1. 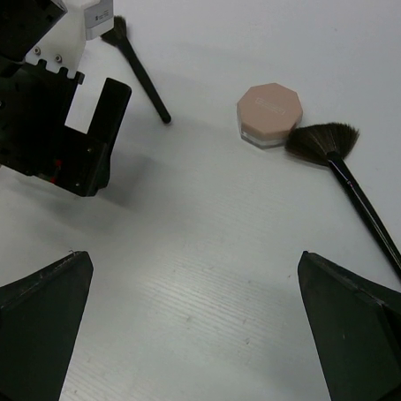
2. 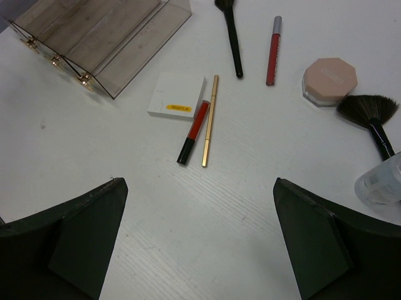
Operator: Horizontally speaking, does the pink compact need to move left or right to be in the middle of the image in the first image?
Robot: left
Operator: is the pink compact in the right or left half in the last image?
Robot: right
